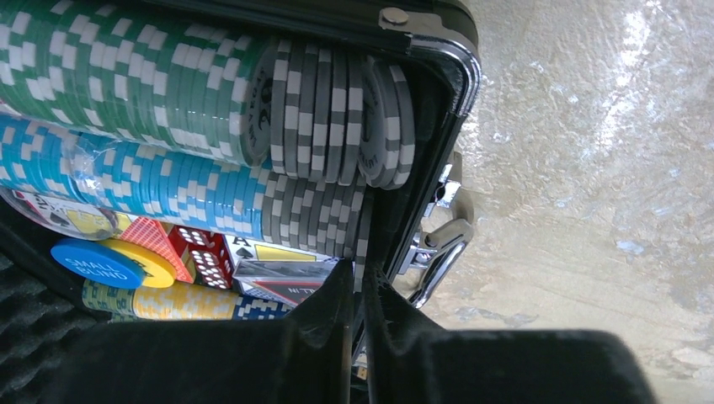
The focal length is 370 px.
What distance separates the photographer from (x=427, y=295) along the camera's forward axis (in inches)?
9.35

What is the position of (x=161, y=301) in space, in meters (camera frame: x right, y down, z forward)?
(-0.134, 0.063, 0.240)

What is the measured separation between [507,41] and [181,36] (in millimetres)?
92

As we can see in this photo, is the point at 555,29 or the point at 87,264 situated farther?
the point at 87,264

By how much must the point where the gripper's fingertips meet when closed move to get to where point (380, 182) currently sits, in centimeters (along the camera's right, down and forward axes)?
(0.7, -3.3, -4.2)

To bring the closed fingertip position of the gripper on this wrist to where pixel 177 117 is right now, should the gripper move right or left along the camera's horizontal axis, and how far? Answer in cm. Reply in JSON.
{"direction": "left", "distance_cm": 4.6}

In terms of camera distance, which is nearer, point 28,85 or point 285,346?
point 285,346

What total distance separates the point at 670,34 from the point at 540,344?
11.6 cm

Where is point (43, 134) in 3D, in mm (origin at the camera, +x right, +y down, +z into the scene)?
(-110, -25, 124)

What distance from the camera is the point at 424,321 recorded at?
0.276ft

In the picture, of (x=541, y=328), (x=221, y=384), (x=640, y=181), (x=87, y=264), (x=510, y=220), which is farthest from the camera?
(x=541, y=328)

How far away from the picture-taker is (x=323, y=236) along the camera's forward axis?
13.0 centimetres

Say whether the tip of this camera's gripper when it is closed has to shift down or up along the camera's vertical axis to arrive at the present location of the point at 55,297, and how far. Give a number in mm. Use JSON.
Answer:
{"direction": "down", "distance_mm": 38}

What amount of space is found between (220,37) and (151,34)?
17mm

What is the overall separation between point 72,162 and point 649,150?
0.204m

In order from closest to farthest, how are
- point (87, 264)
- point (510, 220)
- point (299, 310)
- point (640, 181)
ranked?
1. point (299, 310)
2. point (640, 181)
3. point (510, 220)
4. point (87, 264)

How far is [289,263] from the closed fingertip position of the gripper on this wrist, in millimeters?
54

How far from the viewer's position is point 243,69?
9.1 cm

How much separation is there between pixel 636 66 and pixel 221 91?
121mm

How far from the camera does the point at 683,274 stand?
191 mm

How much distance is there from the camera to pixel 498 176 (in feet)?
0.512

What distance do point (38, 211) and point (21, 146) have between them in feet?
0.254

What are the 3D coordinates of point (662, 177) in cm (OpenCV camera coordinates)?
(11.7, -1.2, 14.2)

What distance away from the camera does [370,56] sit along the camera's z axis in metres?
0.094

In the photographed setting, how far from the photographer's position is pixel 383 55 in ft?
0.285

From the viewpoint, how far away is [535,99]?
0.125 metres

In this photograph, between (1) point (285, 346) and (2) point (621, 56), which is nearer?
(1) point (285, 346)
